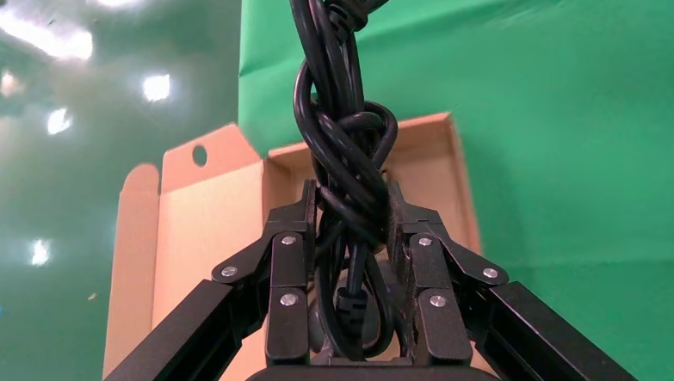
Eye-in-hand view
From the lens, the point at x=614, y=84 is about 312 mm away.
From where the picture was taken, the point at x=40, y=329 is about 486 mm away.
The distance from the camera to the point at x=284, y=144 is 407 mm.
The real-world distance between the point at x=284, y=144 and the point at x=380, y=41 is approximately 150 mm.
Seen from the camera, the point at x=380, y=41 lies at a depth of 401 mm.
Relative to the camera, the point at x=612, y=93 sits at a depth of 311 mm.
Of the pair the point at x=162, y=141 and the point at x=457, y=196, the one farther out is the point at x=162, y=141.
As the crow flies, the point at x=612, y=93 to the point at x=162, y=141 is 479 mm.
